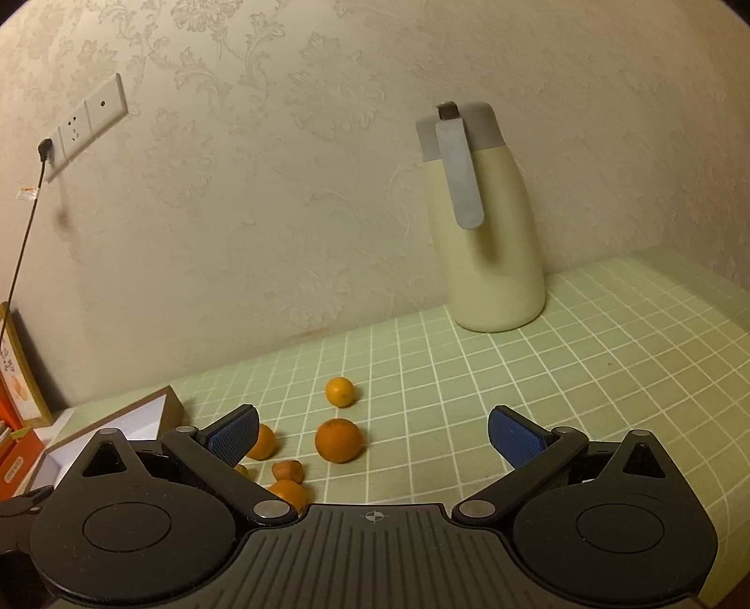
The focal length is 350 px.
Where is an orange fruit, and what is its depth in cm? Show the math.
Location: (340, 441)
Edge pixels: (328, 420), (348, 460)
Apparent size = √((348 − 328)² + (460 − 420)²) = 45 px
Physical size ≈ 4.0 cm
Depth = focal length × physical size / apparent size = 350 × 4.0 / 45 = 31.1 cm
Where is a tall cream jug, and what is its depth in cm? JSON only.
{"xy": [477, 199], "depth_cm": 30.0}
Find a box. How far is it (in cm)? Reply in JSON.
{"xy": [149, 417], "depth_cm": 45.6}
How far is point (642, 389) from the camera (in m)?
0.247
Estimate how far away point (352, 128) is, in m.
0.432
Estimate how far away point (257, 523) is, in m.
0.054
